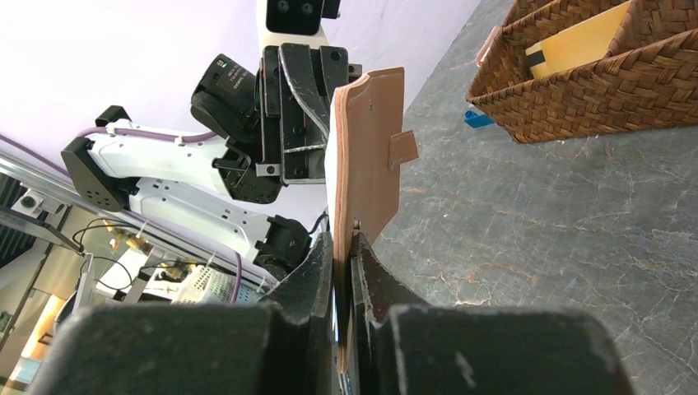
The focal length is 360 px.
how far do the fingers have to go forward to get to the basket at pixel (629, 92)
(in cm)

12.2cm.

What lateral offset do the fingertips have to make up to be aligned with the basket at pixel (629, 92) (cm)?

19.0cm right.

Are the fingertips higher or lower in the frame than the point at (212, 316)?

Higher.

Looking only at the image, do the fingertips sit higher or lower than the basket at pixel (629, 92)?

Lower.

